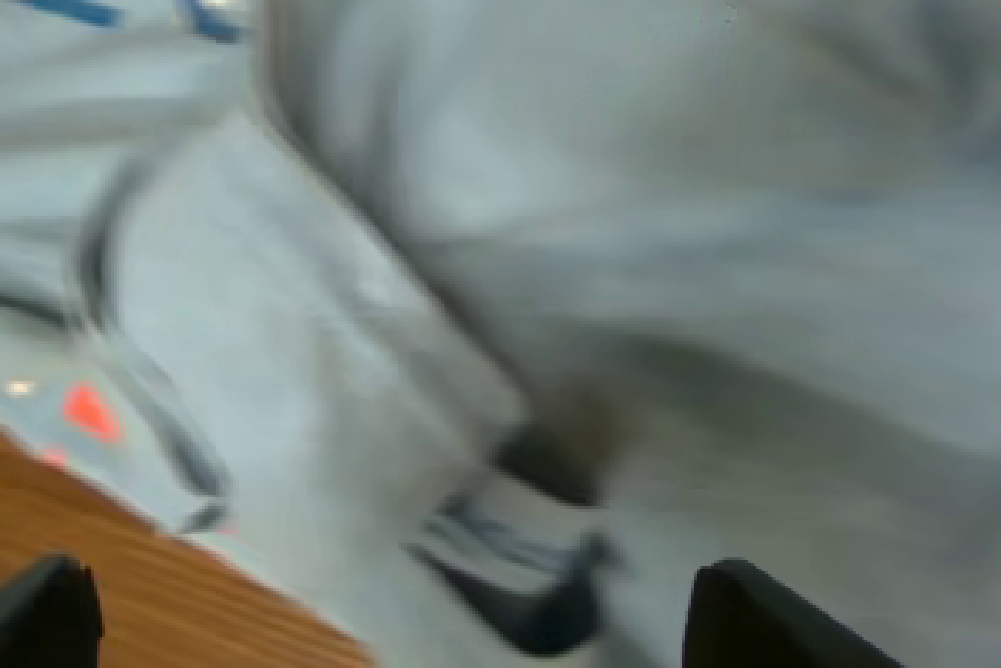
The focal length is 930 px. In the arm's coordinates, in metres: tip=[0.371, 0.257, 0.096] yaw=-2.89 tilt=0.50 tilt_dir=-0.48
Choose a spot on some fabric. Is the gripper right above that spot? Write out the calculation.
Fabric: at (811, 228)
Spot straight below the gripper: (557, 421)
Offset right in the image ≈ 0.042 m
Offset up in the image ≈ 0.035 m
Image right, in the arm's axes = (cos(yaw), sin(yaw)) = (cos(-2.89), sin(-2.89)) = (-0.969, -0.249)
Image up, in the arm's axes = (-sin(yaw), cos(yaw)) = (0.249, -0.969)
Move = offset right × image right + offset up × image up = 0.042 × (-0.969, -0.249) + 0.035 × (0.249, -0.969) = (-0.032, -0.044) m
Target = tip + move = (0.371, 0.257) + (-0.032, -0.044) = (0.339, 0.213) m
Length of the move = √((-0.032)² + (-0.044)²) = 0.054 m
Lined up (within 0.02 m)? 0.054 ≥ 0.02, so no
